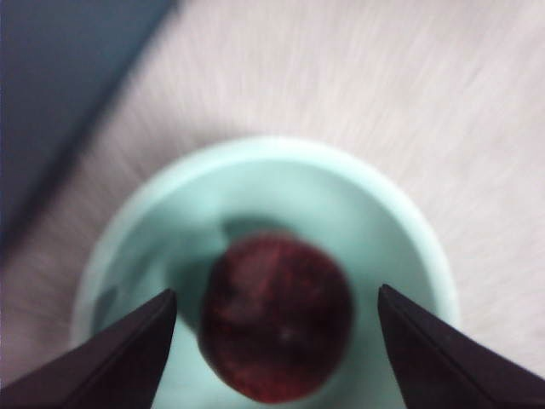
the spot at [54, 21] z distance from camera (m) = 0.183
closest between the spot at [72, 373] and the plum at [277, 314] = spot at [72, 373]
farther-by the spot at [354, 29] vs the spot at [42, 170] (m) = 0.034
nearer of the spot at [174, 148] and the spot at [414, 330] = spot at [414, 330]
spatial distance the spot at [72, 373] to the plum at [277, 314] (m) = 0.061
the spot at [197, 115] depth value (m) = 0.189
line length the spot at [174, 148] to the spot at [414, 330] (m) = 0.135
